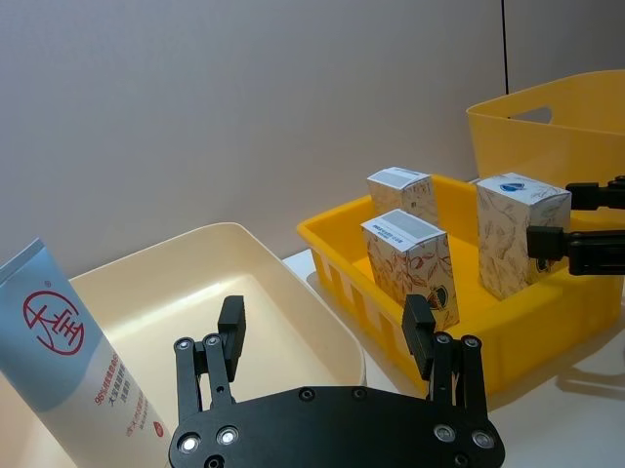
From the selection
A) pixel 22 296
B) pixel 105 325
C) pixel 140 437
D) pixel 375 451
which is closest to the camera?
pixel 375 451

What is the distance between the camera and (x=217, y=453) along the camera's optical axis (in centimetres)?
10.9

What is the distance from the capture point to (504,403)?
247 millimetres

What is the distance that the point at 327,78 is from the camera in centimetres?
46.5

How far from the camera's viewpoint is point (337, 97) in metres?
0.48

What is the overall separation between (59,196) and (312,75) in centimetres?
31.1

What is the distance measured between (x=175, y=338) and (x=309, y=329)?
17.3cm

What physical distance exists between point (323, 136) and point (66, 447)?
0.40m

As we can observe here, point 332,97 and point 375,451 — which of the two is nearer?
point 375,451

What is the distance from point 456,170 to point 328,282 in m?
0.31

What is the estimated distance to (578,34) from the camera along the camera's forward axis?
0.57 meters

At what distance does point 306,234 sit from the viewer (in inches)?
15.36

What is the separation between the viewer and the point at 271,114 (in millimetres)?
455

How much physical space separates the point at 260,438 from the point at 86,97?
395 mm

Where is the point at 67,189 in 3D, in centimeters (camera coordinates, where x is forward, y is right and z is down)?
(40.3, -25.8, -4.9)

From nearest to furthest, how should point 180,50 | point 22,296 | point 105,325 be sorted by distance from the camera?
point 22,296, point 180,50, point 105,325

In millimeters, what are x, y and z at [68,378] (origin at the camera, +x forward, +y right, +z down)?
(190, -121, 72)

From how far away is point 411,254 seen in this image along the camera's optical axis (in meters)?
0.25

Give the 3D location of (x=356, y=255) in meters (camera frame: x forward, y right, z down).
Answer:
(0.446, 0.053, 0.023)

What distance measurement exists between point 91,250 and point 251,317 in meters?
0.20

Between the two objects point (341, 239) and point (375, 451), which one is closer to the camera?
point (375, 451)

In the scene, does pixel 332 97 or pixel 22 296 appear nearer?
pixel 22 296

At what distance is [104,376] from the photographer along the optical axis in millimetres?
214
